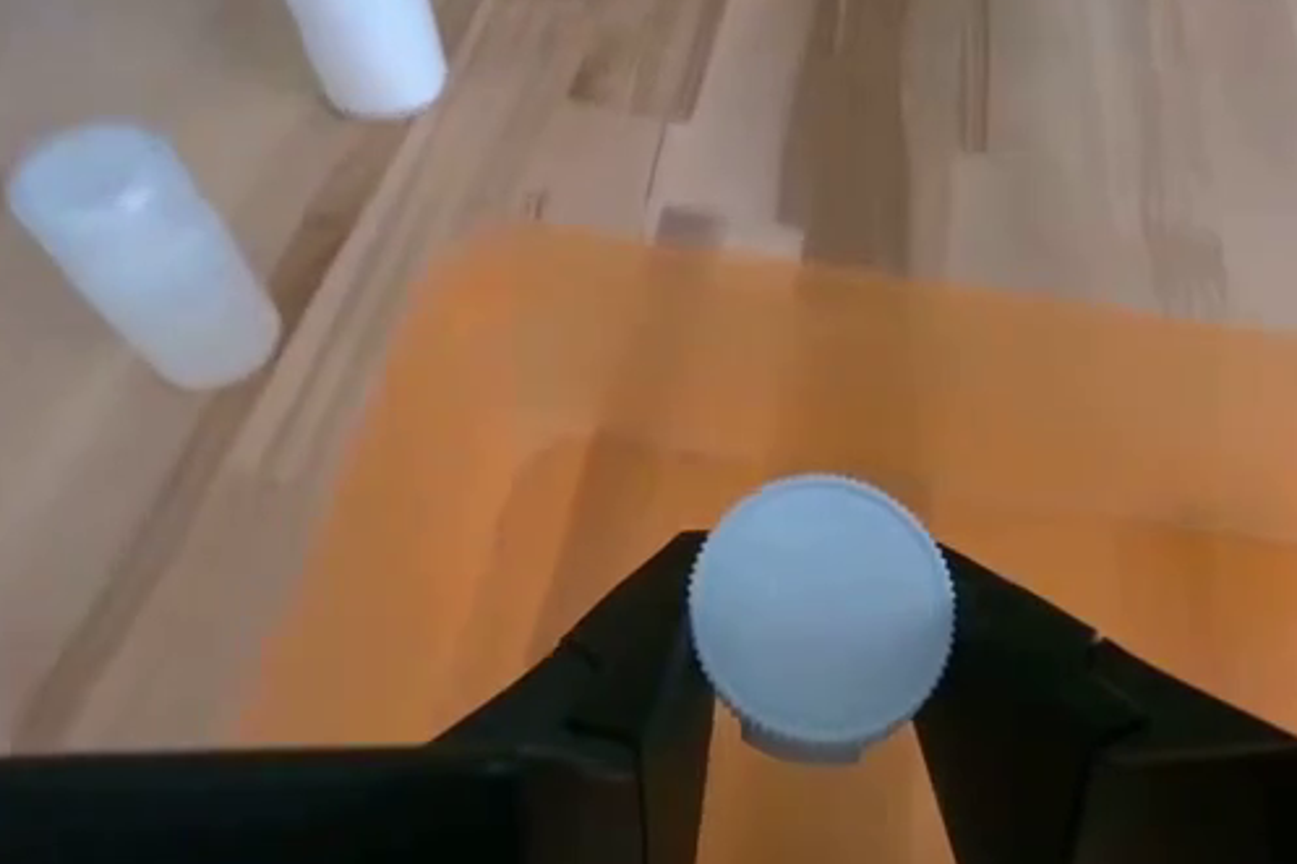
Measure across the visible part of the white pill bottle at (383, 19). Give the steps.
True span: about 3.9 cm
Endpoints: (304, 41), (432, 7)
Span in pixels = sqrt((432 - 304)^2 + (41 - 7)^2) = 132 px
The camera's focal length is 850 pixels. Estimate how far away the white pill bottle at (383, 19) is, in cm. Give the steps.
Depth = focal length * true span / span in pixels = 850 * 3.9 / 132 = 25.1 cm
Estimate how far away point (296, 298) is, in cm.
23.5
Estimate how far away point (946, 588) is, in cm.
8.5
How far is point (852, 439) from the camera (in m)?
0.210
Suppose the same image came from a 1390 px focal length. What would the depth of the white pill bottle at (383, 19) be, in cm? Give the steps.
Depth = focal length * true span / span in pixels = 1390 * 3.9 / 132 = 41.1 cm
